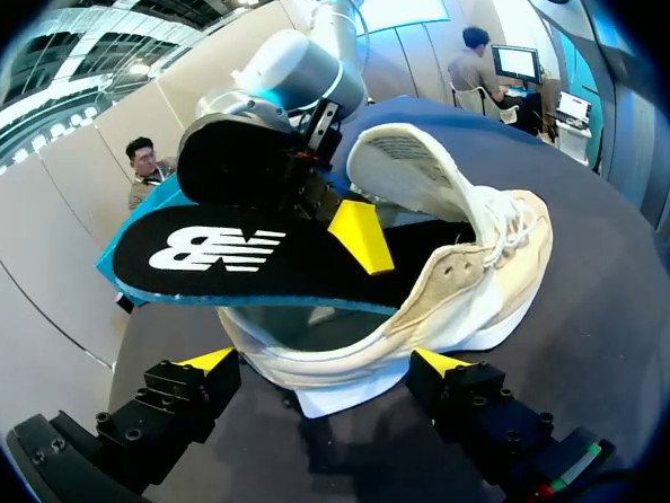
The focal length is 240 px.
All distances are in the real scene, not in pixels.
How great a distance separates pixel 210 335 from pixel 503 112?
224.0 cm

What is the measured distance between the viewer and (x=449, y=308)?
0.11 m

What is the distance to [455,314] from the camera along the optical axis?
0.12 m

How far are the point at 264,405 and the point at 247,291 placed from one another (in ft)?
0.54

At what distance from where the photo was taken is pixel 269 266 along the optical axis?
8.9cm

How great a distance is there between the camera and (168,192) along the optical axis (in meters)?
0.58

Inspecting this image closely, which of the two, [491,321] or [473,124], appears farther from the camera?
[473,124]

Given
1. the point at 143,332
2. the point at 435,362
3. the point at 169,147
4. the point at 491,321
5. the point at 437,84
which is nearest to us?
the point at 435,362

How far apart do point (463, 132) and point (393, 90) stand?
172.8 cm

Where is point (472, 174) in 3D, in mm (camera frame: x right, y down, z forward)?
(210, -120, 308)

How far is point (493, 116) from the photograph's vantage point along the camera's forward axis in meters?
1.40

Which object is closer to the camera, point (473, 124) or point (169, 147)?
point (473, 124)

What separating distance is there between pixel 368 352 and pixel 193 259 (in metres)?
0.09

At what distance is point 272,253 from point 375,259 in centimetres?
5.0

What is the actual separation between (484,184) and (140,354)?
1.999 feet

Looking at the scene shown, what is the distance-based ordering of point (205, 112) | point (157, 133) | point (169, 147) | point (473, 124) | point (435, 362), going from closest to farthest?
point (435, 362) < point (205, 112) < point (473, 124) < point (157, 133) < point (169, 147)

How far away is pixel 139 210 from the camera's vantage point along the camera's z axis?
47.1 centimetres

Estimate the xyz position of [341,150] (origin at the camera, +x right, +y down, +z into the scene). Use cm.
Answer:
(1.6, -23.9, 53.1)

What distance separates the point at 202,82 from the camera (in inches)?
64.52

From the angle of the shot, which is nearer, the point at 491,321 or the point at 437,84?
the point at 491,321

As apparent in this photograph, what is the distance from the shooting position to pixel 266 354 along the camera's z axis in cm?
11.1

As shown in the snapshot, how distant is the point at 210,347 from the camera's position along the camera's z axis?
9.63 inches

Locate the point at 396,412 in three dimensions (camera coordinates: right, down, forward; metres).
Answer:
(0.047, 0.118, 0.143)
